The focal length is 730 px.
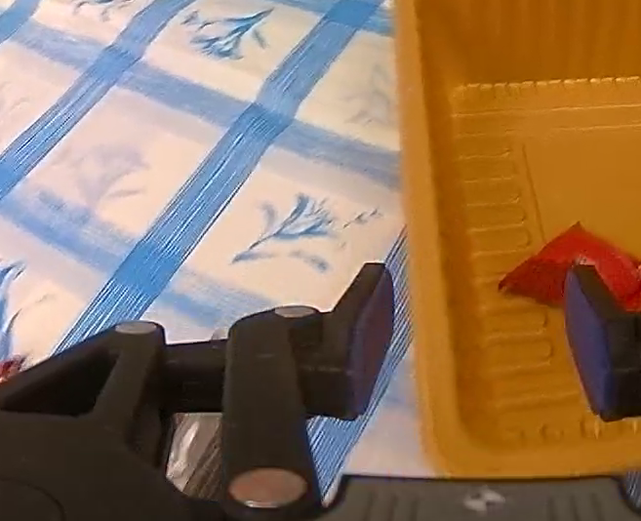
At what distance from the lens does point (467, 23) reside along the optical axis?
37.6 centimetres

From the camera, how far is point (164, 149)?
402 mm

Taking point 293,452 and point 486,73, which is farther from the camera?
point 486,73

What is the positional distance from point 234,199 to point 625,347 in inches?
11.76

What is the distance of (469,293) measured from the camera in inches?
12.65

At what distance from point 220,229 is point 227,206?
0.049 ft

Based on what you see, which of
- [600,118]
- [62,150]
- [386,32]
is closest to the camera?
[600,118]

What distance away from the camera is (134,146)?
1.329 feet

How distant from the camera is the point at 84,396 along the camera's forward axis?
0.09 metres

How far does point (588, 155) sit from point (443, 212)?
11.0cm

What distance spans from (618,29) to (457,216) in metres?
0.15

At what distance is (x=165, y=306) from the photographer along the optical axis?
343 millimetres

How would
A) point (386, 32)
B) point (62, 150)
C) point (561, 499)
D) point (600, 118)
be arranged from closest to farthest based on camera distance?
point (561, 499) < point (600, 118) < point (62, 150) < point (386, 32)

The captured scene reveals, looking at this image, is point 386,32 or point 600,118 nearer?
point 600,118

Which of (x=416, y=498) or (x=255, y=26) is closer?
(x=416, y=498)

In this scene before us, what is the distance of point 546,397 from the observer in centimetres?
29.3

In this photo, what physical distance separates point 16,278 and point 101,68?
160mm

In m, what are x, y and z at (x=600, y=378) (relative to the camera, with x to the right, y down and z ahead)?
(0.039, 0.018, 0.098)

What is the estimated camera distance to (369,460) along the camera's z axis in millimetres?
290

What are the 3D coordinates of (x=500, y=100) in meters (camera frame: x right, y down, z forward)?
(0.101, -0.089, 0.392)

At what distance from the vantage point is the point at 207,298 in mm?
344

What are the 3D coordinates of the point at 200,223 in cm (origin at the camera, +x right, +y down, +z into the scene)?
(-6.2, -1.7, 37.0)

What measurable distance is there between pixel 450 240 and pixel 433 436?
0.362 feet
